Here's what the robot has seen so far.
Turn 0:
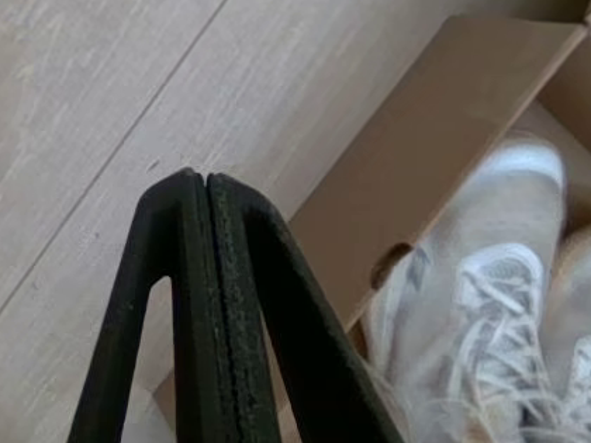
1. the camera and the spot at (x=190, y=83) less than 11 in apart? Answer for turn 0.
No.
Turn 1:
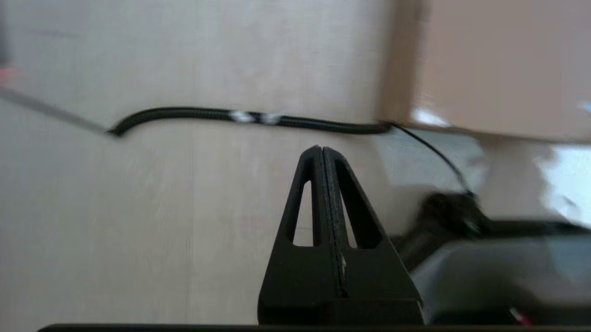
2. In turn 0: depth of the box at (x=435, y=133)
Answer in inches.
20.9
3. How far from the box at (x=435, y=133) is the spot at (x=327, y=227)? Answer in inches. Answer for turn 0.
3.2
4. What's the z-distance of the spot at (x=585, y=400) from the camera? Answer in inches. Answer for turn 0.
24.5
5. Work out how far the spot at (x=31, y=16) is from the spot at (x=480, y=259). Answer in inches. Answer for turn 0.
11.8
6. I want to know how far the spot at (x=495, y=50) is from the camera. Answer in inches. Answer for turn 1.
17.4
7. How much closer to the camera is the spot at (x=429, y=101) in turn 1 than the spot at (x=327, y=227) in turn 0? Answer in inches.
4.8
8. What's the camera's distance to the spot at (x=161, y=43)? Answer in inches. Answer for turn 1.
21.2
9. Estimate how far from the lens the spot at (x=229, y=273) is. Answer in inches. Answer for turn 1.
25.2
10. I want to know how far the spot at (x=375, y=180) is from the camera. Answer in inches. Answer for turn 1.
24.2
